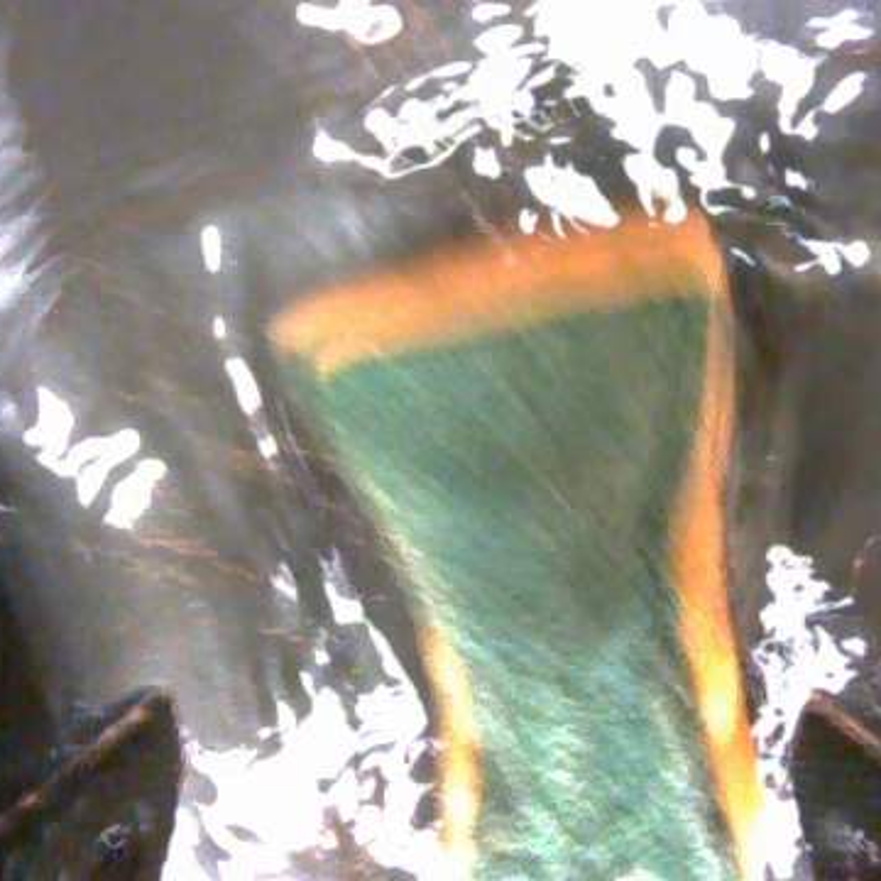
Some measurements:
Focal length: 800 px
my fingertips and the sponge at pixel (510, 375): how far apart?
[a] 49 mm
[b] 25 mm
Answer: a
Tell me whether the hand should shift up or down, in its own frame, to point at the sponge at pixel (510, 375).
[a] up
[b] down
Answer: a
